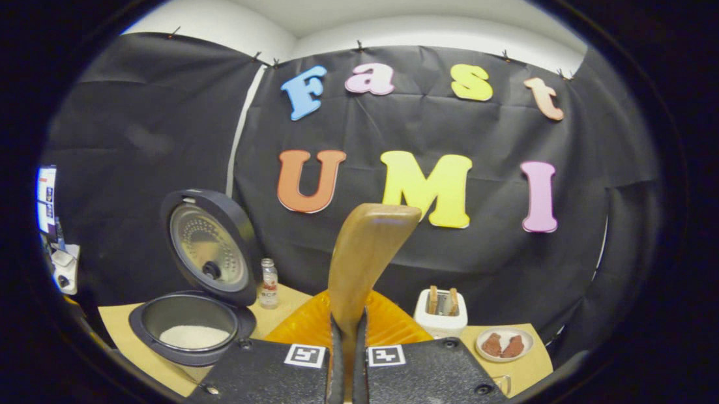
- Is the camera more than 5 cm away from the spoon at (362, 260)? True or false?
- True
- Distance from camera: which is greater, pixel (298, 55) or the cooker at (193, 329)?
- Pixel (298, 55)
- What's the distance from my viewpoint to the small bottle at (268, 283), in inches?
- About 21.5 in
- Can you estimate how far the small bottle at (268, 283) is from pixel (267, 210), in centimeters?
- About 37.8 cm
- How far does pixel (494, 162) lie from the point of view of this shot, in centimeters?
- About 68.7 cm
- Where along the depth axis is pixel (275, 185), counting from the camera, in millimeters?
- About 821 mm
